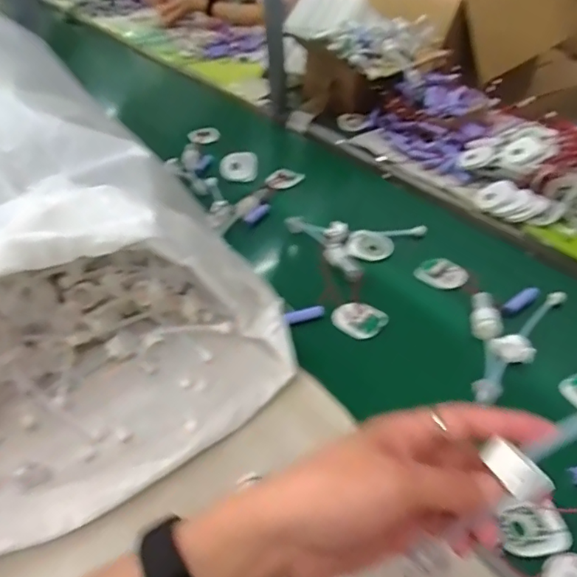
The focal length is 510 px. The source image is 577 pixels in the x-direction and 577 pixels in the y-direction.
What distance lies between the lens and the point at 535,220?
0.770 m

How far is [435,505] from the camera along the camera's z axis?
0.840 feet

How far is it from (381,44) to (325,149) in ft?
0.772

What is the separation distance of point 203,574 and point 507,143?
2.757 ft

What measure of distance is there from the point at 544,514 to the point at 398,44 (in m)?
0.911

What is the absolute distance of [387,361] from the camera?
66.1 centimetres

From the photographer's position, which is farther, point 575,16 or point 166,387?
point 575,16

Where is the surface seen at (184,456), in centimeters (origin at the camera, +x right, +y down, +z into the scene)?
(-9.6, 15.5, 47.5)

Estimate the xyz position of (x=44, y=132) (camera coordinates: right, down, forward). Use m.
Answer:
(-0.236, -0.151, 0.498)

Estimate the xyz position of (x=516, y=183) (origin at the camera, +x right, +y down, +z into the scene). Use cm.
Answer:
(36.2, -16.7, 81.5)

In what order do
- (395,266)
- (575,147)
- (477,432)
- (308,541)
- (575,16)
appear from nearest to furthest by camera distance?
(308,541) → (477,432) → (395,266) → (575,147) → (575,16)

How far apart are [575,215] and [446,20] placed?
0.873 meters

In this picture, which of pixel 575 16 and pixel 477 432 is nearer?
pixel 477 432

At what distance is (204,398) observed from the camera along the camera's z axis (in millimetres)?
542

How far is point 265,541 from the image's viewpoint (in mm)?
254

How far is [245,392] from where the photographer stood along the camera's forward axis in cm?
52.6

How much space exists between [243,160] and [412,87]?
361mm

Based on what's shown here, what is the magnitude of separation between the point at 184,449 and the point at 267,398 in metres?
0.096

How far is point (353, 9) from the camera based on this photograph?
116.5cm

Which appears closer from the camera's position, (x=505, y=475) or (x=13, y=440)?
(x=505, y=475)

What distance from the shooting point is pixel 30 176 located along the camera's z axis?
50.5cm

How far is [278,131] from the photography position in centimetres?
118.1

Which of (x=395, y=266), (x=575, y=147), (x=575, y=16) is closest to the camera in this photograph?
(x=395, y=266)
